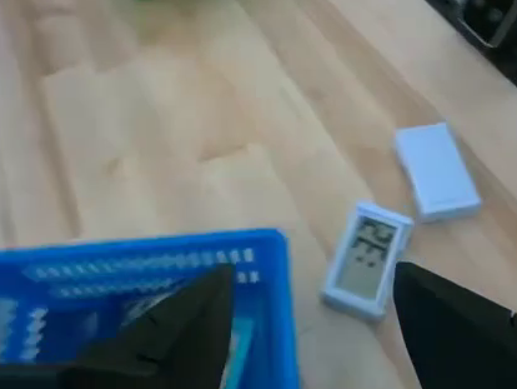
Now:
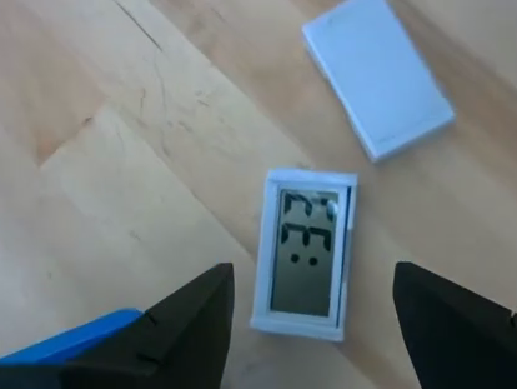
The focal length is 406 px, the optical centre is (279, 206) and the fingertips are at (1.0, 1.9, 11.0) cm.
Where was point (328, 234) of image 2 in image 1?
[385, 251]
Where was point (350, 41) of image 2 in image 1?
[423, 146]
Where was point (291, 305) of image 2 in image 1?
[350, 286]
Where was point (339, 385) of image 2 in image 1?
[365, 352]
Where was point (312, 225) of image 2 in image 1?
[375, 242]
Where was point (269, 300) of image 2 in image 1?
[337, 279]
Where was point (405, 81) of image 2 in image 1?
[453, 175]
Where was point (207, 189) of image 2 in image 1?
[307, 207]
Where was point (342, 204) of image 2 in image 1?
[398, 234]
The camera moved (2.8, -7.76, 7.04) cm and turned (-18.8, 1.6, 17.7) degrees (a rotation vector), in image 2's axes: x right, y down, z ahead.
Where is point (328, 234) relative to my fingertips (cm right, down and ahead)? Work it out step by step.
Match in image 1: (385, 251)
Lens distortion: small
Without the rotation = (385, 251) rotated by (18.8, -1.6, -17.7) degrees = (364, 84)
Shift in y = 84 - 234 = -150 px
Pixels from centre = 84 - 206 = -122 px
Depth = (focal length × move down - pixels from centre × move ahead) / shift = (406 × (-7.76) - (-122) × 7.04) / (-150) = (-3150.56 - (-858.88)) / (-150) = -2291.68 / (-150) = 15.3 cm
Right of the camera = (x - centre x) × depth / focal length = (328 - 279) × 15.3 / 406 = 1.8 cm
Down from the camera = (y - centre y) × depth / focal length = (234 - 206) × 15.3 / 406 = 1.1 cm
Offset = (right, down, depth) - fingertips = (1.8, 1.1, 15.3) - (1.0, 1.9, 11.0) = (0.8, -0.8, 4.3) cm
Is that point where the fingertips would close? no
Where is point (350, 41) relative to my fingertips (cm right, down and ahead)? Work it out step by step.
Match in image 1: (423, 146)
Lens distortion: small
Without the rotation = (423, 146) rotated by (18.8, -1.6, -17.7) degrees = (378, -46)
Shift in y = -46 - 41 = -87 px
Pixels from centre = -46 - 206 = -252 px
Depth = (focal length × move down - pixels from centre × move ahead) / shift = (406 × (-7.76) - (-252) × 7.04) / (-87) = (-3150.56 - (-1774.08)) / (-87) = -1376.48 / (-87) = 15.8 cm
Right of the camera = (x - centre x) × depth / focal length = (350 - 279) × 15.8 / 406 = 2.8 cm
Down from the camera = (y - centre y) × depth / focal length = (41 - 206) × 15.8 / 406 = -6.4 cm
Offset = (right, down, depth) - fingertips = (2.8, -6.4, 15.8) - (1.0, 1.9, 11.0) = (1.8, -8.3, 4.8) cm
Is that point where the fingertips would close? no
